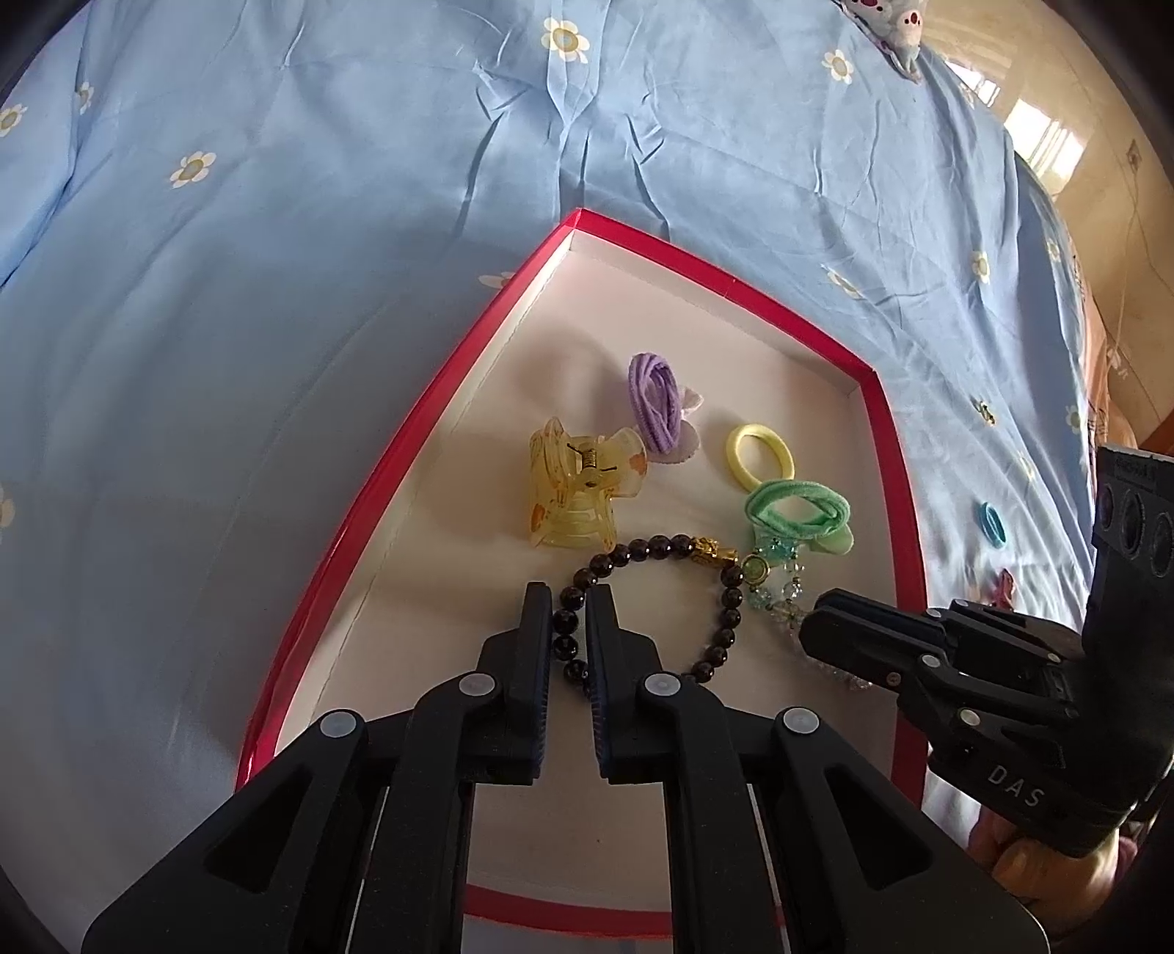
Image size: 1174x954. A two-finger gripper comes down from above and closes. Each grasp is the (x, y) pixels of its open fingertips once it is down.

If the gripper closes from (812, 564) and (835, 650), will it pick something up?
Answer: No

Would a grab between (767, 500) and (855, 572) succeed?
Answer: No

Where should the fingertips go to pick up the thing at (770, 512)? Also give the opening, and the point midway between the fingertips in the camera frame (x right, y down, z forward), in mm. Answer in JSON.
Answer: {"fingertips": [[780, 477], [808, 583]], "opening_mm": 47, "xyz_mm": [92, 18, 165]}

